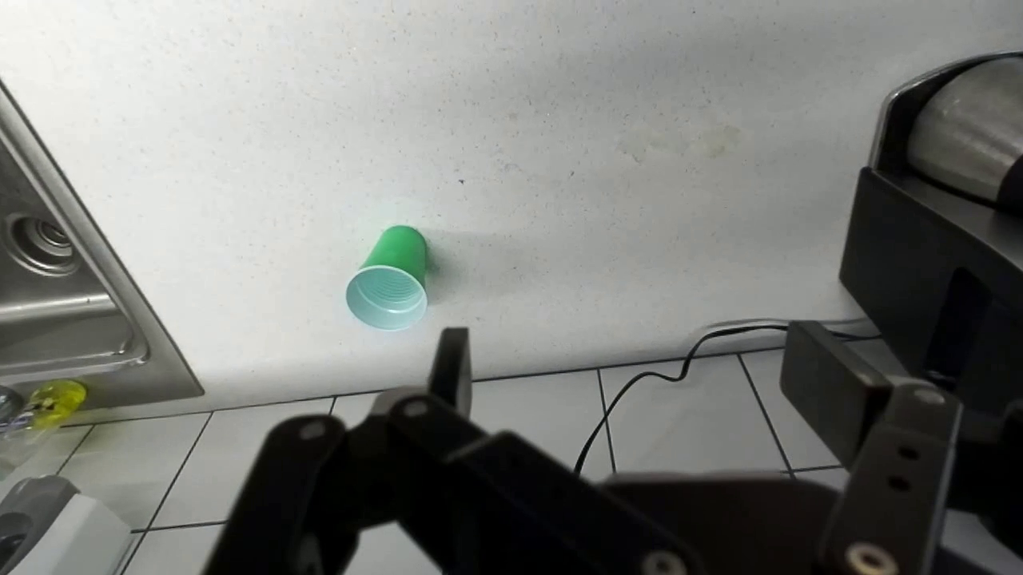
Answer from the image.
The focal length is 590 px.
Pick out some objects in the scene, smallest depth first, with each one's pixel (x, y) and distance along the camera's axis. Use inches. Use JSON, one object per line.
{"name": "black coffee maker", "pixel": [933, 251], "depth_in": 21.5}
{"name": "green plastic cup", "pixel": [388, 292], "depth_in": 27.2}
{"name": "stainless steel sink", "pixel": [69, 308], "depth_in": 35.1}

